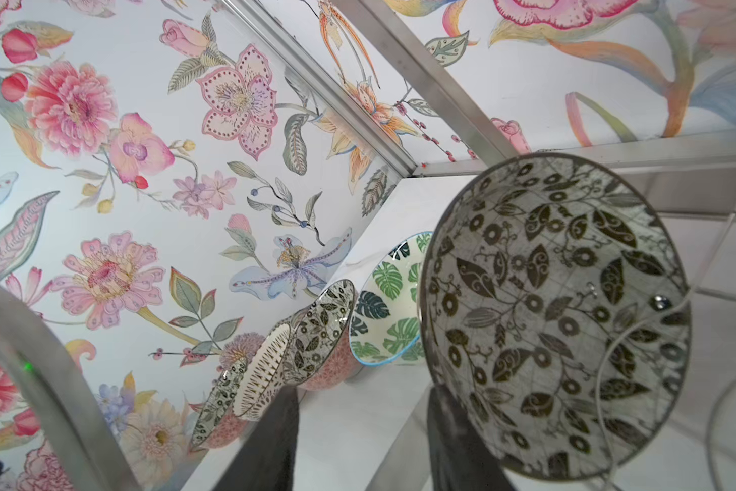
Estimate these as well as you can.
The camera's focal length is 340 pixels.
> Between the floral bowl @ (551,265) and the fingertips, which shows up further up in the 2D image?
The floral bowl @ (551,265).
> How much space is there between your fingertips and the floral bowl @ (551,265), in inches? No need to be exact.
5 in.
